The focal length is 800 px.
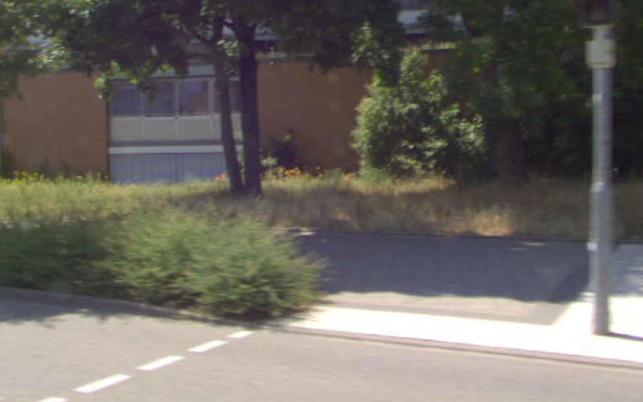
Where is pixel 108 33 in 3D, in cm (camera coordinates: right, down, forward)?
(-470, -353, 1711)

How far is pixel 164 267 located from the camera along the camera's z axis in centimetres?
873

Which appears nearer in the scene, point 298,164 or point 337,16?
point 337,16

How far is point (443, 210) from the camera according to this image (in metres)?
15.8

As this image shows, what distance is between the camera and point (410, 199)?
63.1 ft

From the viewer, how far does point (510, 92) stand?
46.2 feet

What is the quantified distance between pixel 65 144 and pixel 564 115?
64.6 ft

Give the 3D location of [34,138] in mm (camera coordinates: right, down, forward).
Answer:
(-11861, -2453, 32063)

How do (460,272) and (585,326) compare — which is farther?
(460,272)

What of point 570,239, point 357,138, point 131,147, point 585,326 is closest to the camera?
point 585,326

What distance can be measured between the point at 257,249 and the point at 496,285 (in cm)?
305

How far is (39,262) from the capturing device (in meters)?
9.44

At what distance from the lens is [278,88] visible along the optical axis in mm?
29828

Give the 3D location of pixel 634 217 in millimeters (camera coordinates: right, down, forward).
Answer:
(5236, 258, 13756)

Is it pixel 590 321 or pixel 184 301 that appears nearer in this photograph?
pixel 590 321

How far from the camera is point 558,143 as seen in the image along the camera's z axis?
879 inches

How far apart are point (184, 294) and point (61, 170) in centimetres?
2497

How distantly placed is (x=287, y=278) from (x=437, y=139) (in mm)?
18320

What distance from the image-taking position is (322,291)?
9.55 metres

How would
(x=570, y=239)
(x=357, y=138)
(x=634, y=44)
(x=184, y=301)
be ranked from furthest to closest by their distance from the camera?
1. (x=357, y=138)
2. (x=634, y=44)
3. (x=570, y=239)
4. (x=184, y=301)

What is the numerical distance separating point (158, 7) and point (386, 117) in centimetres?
1024

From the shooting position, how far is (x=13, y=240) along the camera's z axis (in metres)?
9.93

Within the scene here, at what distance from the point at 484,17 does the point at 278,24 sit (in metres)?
3.61
